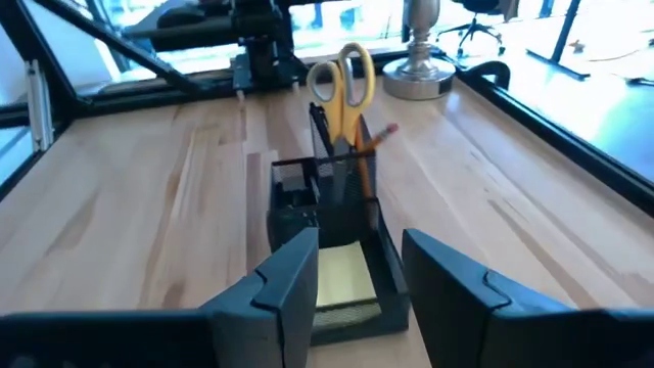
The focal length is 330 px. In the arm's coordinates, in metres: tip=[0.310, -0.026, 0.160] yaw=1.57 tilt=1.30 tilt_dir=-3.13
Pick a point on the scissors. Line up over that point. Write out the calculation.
Scissors: pixel (343, 108)
Going straight down, the gripper lands: below the picture
Offset right in the picture: about -0.004 m
Offset up in the picture: about 0.232 m
Picture right, in the arm's axes = (cos(yaw), sin(yaw)) = (cos(1.57), sin(1.57)) = (0.001, 1.000)
Picture up, in the arm's axes = (-sin(yaw), cos(yaw)) = (-1.000, 0.001)
Move = offset right * picture right + offset up * picture up = -0.004 * (0.001, 1.000) + 0.232 * (-1.000, 0.001) = (-0.232, -0.004) m
Target = tip + move = (0.310, -0.026) + (-0.232, -0.004) = (0.078, -0.030) m
Distance to move = sqrt((-0.232)^2 + (-0.004)^2) = 0.232 m
Lined up before the move (within 0.02 m)? 0.232 >= 0.02, so no
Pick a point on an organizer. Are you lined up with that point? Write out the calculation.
Organizer: pixel (348, 220)
Going straight down, the gripper lands: below the picture
Offset right in the picture: about -0.005 m
Offset up in the picture: about 0.160 m
Picture right, in the arm's axes = (cos(yaw), sin(yaw)) = (cos(1.57), sin(1.57)) = (0.001, 1.000)
Picture up, in the arm's axes = (-sin(yaw), cos(yaw)) = (-1.000, 0.001)
Move = offset right * picture right + offset up * picture up = -0.005 * (0.001, 1.000) + 0.160 * (-1.000, 0.001) = (-0.160, -0.005) m
Target = tip + move = (0.310, -0.026) + (-0.160, -0.005) = (0.150, -0.031) m
Distance to move = sqrt((-0.160)^2 + (-0.005)^2) = 0.160 m
Lined up (within 0.02 m)? 0.160 >= 0.02, so no
